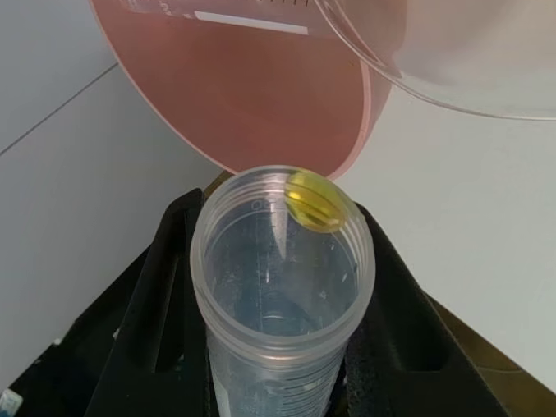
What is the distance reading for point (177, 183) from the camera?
720 mm

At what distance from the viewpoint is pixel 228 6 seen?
228 millimetres

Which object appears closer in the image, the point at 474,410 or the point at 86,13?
the point at 474,410

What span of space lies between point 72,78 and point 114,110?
0.272 feet

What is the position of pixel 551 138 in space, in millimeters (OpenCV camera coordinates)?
(119, -30, 245)

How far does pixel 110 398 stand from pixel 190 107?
0.742ft

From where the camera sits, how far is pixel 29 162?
407mm

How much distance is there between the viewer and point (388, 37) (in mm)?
130

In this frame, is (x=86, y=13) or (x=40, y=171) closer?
(x=86, y=13)

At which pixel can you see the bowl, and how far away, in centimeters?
(238, 99), 28.4 centimeters

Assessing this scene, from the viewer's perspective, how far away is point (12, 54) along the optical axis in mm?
320

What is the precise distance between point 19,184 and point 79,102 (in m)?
0.083

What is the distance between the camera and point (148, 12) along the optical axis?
248mm

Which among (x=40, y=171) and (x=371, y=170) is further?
(x=40, y=171)

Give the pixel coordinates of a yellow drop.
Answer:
(316, 200)

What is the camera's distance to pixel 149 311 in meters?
0.088

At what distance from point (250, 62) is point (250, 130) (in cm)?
3.7

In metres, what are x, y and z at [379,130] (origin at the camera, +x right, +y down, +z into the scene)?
(0.056, -0.044, 0.308)

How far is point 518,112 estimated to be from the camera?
117mm
